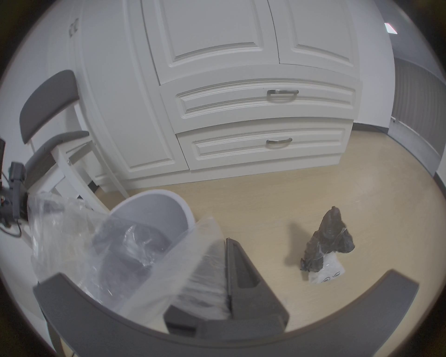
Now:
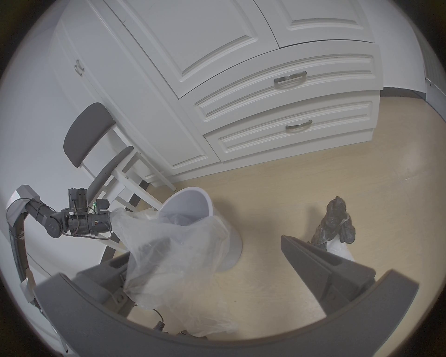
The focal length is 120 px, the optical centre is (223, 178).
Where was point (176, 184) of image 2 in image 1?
[130, 191]
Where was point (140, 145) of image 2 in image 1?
[97, 133]
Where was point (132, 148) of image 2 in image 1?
[86, 133]
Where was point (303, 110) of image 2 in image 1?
[286, 127]
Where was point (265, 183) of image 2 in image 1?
[238, 198]
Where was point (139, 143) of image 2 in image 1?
[97, 131]
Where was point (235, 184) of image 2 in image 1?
[203, 197]
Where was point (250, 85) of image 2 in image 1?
[243, 90]
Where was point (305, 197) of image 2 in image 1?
[283, 213]
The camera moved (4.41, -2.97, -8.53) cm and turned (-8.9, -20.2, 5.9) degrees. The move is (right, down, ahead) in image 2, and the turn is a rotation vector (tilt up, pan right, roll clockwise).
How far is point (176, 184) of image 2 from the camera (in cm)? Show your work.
Same point in image 1: (130, 191)
Lens distortion: too large to triangulate
Depth by eye ≈ 90.5 cm
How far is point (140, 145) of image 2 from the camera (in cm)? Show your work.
Same point in image 1: (97, 133)
Lens distortion: too large to triangulate
Depth by eye ≈ 64.8 cm
